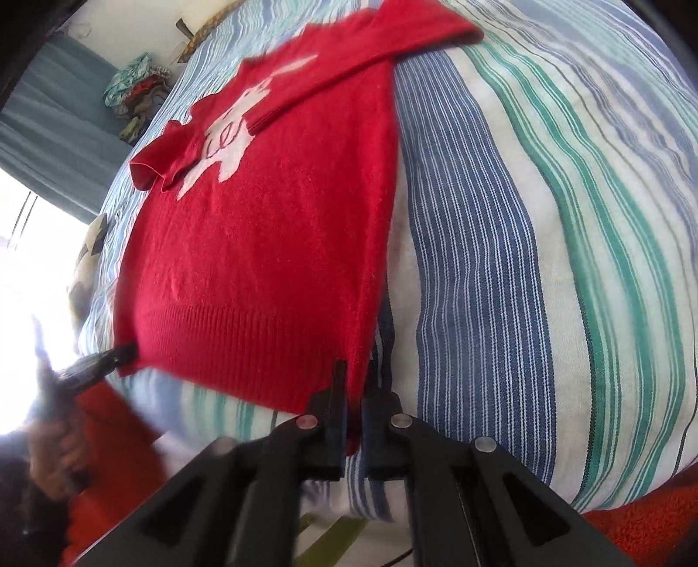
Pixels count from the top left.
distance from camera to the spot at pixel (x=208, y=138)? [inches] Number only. 9.7
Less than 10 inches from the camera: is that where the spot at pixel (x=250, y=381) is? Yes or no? Yes
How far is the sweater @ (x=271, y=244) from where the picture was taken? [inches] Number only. 5.5
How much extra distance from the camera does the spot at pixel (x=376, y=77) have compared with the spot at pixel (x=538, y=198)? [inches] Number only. 2.3
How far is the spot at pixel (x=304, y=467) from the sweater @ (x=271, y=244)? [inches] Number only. 4.5
